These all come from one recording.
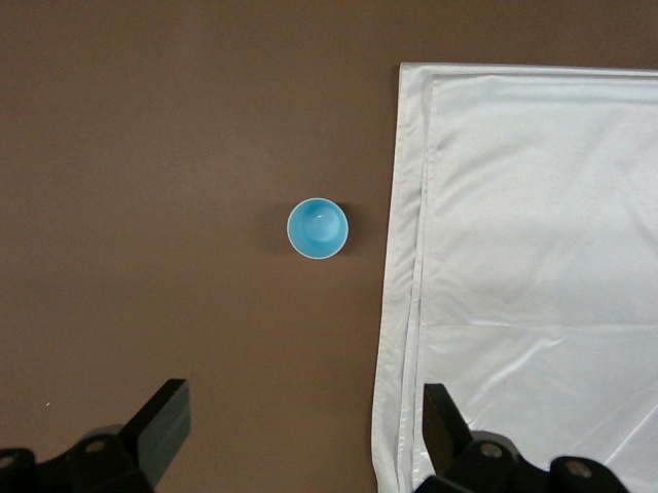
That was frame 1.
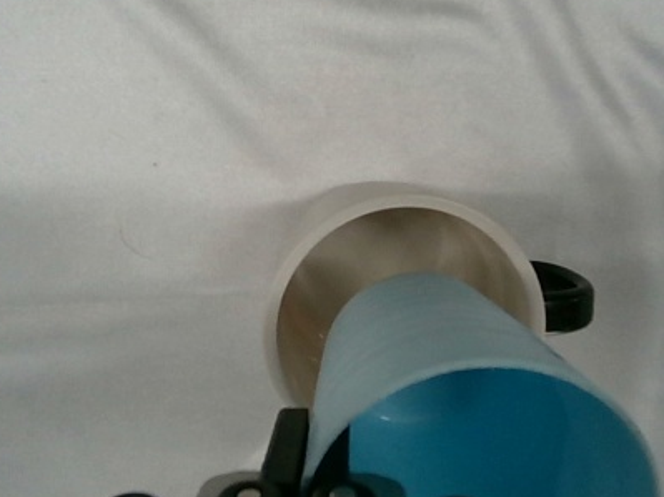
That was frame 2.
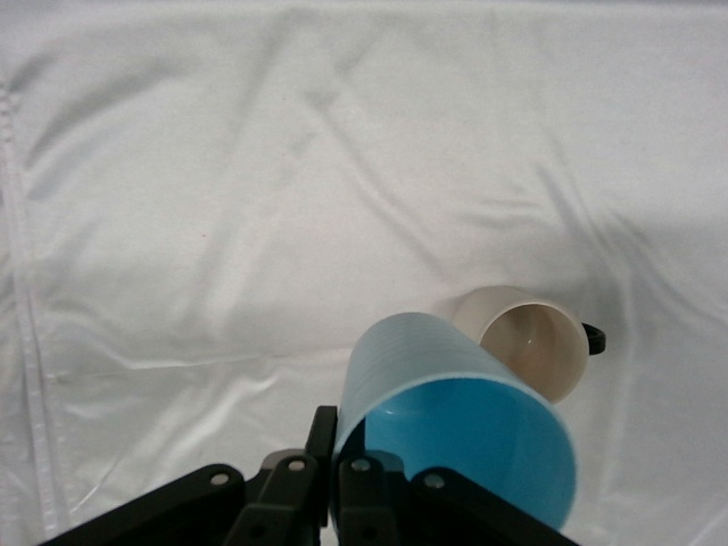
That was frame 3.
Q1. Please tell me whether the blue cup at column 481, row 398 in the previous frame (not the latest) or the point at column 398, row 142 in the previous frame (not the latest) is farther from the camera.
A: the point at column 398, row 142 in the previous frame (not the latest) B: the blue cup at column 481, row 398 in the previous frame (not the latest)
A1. A

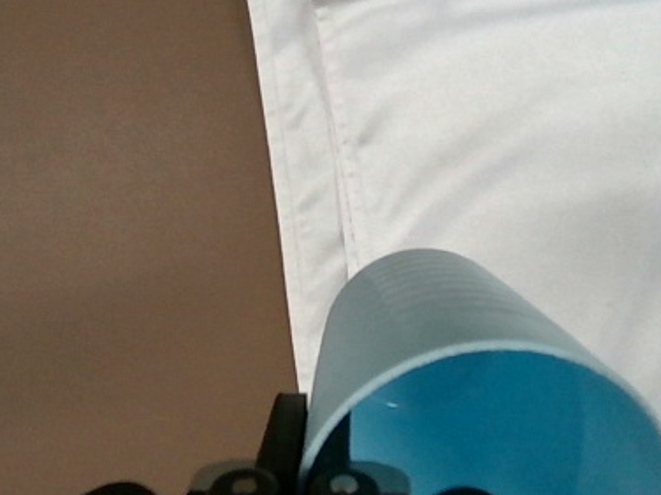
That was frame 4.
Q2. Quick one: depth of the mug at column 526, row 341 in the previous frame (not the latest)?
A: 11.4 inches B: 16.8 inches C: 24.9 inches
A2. B

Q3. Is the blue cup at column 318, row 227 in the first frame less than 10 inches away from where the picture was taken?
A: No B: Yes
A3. A

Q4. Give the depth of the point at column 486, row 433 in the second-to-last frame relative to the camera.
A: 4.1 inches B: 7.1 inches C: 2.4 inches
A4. B

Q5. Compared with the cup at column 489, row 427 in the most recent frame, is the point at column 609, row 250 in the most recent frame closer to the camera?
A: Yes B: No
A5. B

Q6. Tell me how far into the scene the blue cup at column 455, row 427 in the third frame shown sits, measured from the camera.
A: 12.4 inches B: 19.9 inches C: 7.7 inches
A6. C

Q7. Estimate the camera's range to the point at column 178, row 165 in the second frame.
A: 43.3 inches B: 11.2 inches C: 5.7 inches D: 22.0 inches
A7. B

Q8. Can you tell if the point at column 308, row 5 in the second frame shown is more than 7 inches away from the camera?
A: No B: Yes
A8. B

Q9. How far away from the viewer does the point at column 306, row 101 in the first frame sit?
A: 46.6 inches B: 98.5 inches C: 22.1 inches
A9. C

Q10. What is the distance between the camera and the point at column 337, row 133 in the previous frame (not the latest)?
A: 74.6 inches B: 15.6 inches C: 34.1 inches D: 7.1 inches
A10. B

